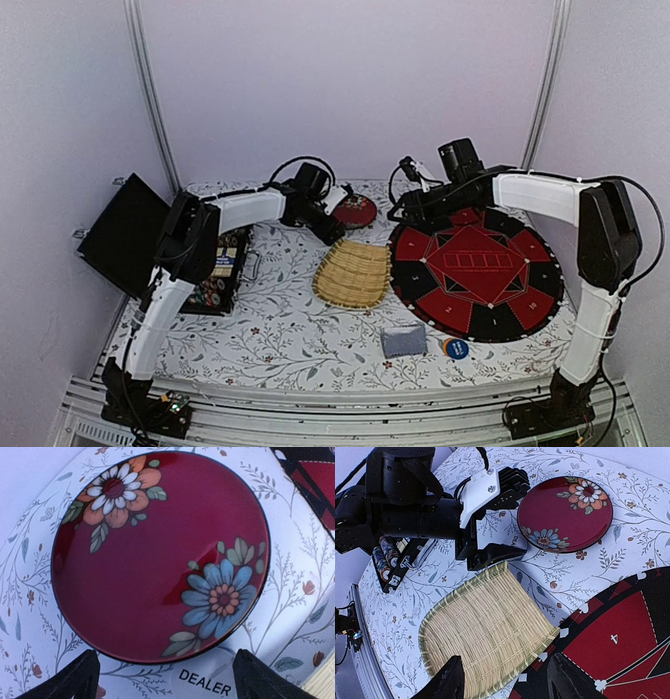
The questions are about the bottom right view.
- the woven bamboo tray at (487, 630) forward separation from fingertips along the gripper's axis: 0.130 m
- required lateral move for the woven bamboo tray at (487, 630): left
